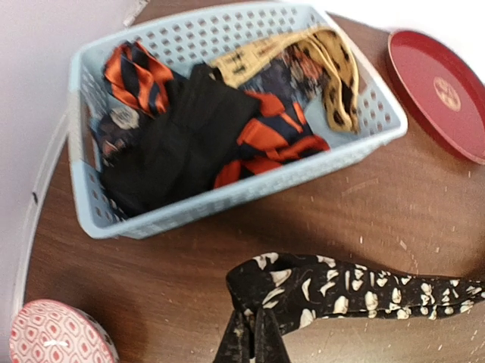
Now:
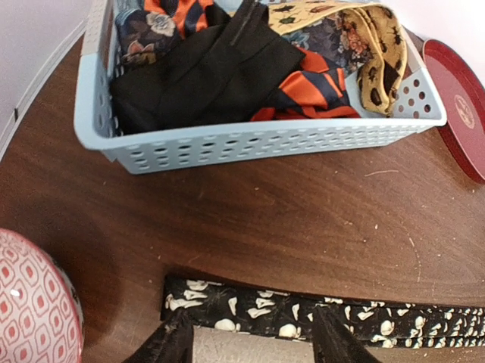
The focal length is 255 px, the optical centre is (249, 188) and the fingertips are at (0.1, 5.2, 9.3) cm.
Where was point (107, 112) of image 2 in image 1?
[102, 200]
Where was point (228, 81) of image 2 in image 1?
[189, 153]
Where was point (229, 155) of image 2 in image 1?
[208, 212]
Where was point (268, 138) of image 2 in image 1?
[233, 196]
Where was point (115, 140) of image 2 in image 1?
[112, 227]
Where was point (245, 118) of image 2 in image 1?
[209, 180]
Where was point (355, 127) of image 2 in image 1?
[314, 164]
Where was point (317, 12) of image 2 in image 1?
[264, 55]
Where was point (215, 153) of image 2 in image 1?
[195, 215]
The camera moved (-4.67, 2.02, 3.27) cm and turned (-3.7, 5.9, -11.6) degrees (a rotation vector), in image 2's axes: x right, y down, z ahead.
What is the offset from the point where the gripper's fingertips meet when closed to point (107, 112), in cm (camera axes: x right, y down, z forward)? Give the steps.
In image 1: (102, 200)
Lens distortion: too large to triangulate
Depth ≈ 13.7 cm
Right of the camera ≈ -8.9 cm
Down from the camera ≈ -4.8 cm
Offset = (right, down, depth) - fingertips = (-8.9, -4.8, 13.7) - (0.1, 5.2, 9.3) = (-9.0, -10.0, 4.4) cm
If I closed now, would that point be between the fingertips? no
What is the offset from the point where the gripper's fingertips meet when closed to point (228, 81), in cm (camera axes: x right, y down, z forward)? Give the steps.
In image 1: (189, 153)
Lens distortion: small
Without the rotation = (189, 153) rotated by (3.7, -5.9, 11.6) degrees = (170, 120)
Shift in x = 170 - 228 = -58 px
Pixels from centre = 170 - 249 = -79 px
Depth = (focal length × move right - pixels from centre × move ahead) / shift = (255 × (-4.67) - (-79) × 3.27) / (-58) = (-1190.85 - (-258.33)) / (-58) = -932.52 / (-58) = 16.1 cm
Right of the camera ≈ -1.4 cm
Down from the camera ≈ -7.2 cm
Offset = (right, down, depth) - fingertips = (-1.4, -7.2, 16.1) - (0.1, 5.2, 9.3) = (-1.5, -12.4, 6.8) cm
If I closed now, would that point be between the fingertips? no
